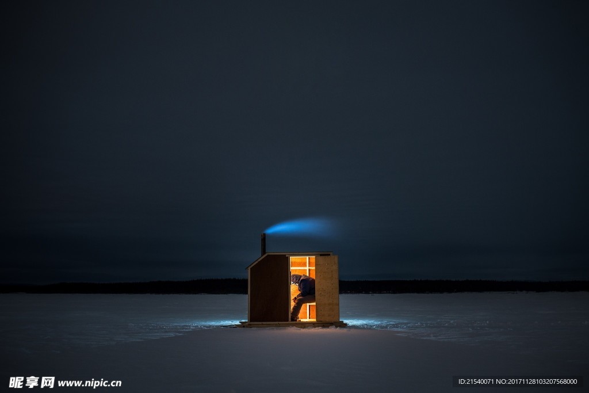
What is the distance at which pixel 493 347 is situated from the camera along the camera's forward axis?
16.1 metres

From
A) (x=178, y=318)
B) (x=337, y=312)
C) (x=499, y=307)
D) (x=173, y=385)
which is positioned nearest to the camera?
(x=173, y=385)

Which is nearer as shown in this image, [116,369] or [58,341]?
[116,369]

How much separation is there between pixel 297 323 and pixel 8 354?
10.7 m

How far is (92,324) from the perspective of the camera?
25.3 m

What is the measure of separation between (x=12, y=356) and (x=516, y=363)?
1203cm

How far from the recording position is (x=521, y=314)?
31828mm

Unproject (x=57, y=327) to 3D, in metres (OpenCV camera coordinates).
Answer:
(-9.55, 5.29, 23.70)

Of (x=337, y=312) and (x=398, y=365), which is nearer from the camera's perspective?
(x=398, y=365)

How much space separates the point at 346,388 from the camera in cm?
1024

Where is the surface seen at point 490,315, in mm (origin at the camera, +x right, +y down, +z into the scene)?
(10649, 6424, 31859)

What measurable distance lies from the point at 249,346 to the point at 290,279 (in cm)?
702

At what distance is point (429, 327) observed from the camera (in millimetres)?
23656

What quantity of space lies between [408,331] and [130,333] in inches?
399

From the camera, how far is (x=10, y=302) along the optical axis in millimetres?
53406

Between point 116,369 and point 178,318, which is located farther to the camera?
point 178,318

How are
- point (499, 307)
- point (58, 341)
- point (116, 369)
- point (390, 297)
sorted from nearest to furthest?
point (116, 369), point (58, 341), point (499, 307), point (390, 297)

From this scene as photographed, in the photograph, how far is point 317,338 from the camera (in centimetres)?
1830

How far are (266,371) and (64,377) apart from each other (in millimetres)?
3988

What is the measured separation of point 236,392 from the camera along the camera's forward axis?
9.88 meters

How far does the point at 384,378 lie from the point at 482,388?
181 cm

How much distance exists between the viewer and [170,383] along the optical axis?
10789 mm

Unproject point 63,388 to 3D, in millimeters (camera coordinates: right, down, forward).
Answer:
(-4179, 3466, 10633)
